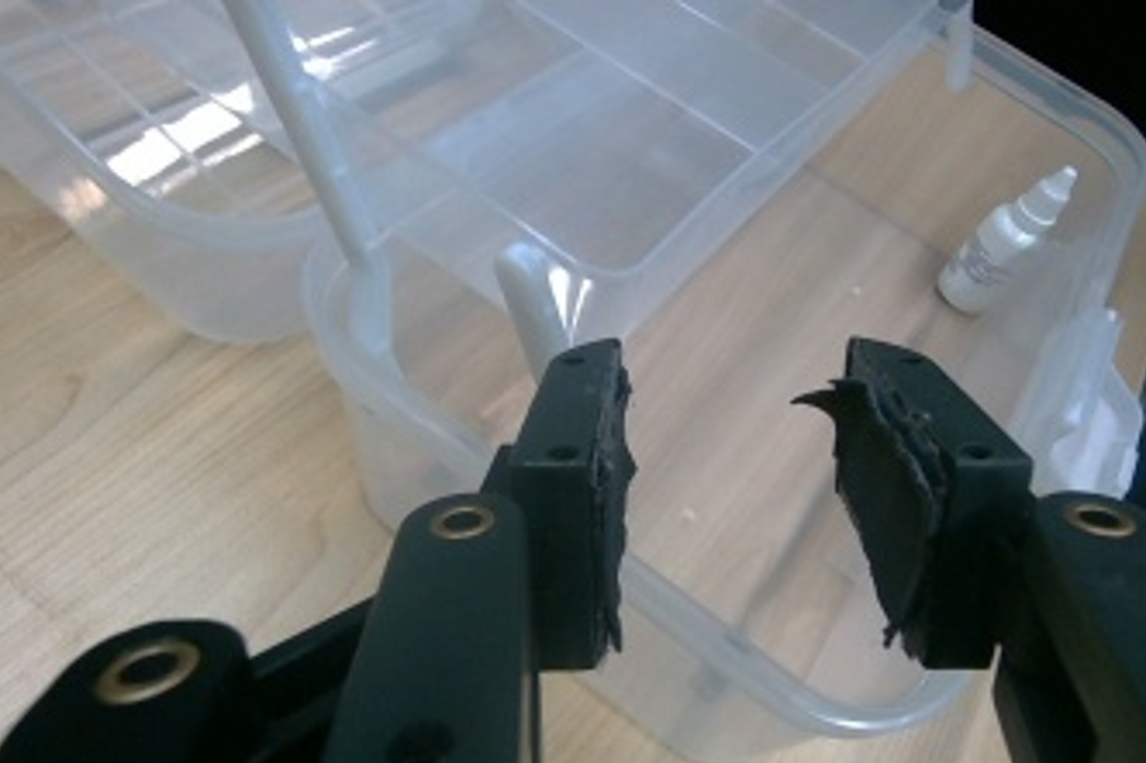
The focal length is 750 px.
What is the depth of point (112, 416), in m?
0.25
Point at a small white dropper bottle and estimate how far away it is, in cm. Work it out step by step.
Location: (1006, 243)
Edge pixels: (949, 303), (1076, 176)
Apparent span = sqrt((1076 - 949)^2 + (303 - 176)^2) = 180 px
Actual span: about 8.2 cm
Distance = focal length * actual span / apparent span = 750 * 8.2 / 180 = 34.2 cm
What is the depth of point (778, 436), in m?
0.32
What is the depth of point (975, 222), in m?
0.44
